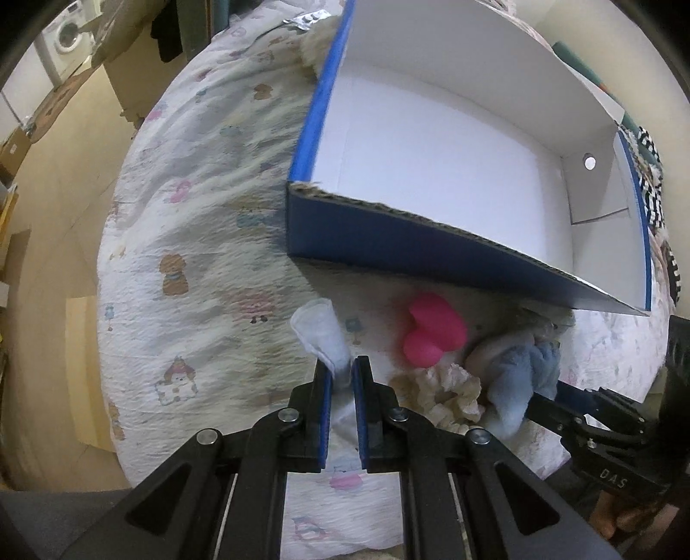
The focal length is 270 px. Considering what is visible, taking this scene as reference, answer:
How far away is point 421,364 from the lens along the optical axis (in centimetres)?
16.8

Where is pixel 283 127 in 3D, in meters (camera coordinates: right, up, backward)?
(-0.052, 0.146, -0.198)

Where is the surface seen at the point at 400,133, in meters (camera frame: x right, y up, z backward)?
(0.052, 0.140, -0.200)

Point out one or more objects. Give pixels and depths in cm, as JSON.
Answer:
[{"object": "small white cloth", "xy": [321, 332], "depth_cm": 11.1}, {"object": "printed bedspread", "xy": [194, 267], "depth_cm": 15.7}, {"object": "cream scrunchie", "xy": [449, 399], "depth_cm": 15.7}]

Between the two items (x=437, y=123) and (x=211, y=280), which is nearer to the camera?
(x=211, y=280)

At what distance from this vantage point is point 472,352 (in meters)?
0.183

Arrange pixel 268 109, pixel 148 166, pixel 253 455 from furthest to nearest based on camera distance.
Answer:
pixel 268 109, pixel 148 166, pixel 253 455

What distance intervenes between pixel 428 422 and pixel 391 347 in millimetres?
102

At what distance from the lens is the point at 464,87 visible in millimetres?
201

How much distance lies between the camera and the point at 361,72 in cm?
19.6

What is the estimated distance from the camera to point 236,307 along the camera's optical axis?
16.0cm

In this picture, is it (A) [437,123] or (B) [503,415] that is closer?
(B) [503,415]

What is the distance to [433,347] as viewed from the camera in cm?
16.4

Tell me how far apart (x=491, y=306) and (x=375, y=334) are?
0.111 m

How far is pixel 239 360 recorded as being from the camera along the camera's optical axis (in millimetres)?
154

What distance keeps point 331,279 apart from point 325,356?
0.241ft

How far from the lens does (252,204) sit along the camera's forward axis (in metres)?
0.174
